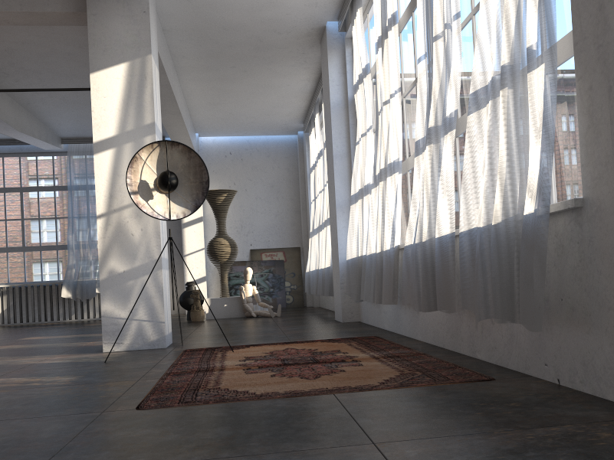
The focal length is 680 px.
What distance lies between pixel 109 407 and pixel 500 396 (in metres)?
1.88

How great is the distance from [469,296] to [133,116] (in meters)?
4.25

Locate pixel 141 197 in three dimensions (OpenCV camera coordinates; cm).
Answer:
(-148, -29, 625)

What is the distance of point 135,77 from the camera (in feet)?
22.4

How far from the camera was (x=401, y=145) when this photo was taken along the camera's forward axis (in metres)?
6.39

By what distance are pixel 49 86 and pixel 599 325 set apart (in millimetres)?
10602

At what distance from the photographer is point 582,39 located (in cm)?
286

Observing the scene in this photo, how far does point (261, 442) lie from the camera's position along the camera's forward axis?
94.4 inches

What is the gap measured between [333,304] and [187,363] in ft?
25.0

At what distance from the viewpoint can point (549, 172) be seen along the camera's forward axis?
9.59ft

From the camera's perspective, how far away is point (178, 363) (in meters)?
5.11

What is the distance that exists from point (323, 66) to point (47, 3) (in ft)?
12.7

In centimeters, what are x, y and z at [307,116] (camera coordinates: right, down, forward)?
(1, -229, 1393)

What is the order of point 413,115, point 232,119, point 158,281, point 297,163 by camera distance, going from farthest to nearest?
point 297,163, point 232,119, point 158,281, point 413,115

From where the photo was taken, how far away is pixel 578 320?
2.96 metres

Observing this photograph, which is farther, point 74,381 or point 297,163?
point 297,163

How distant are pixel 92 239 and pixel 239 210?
10.6 ft

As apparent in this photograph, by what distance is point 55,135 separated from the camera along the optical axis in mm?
14776

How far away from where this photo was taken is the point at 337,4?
8.52 m

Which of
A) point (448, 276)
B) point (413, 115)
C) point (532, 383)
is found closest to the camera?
point (532, 383)

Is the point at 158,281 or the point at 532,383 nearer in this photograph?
the point at 532,383

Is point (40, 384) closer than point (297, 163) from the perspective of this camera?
Yes

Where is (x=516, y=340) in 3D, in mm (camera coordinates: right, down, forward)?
(1162, 612, 3676)
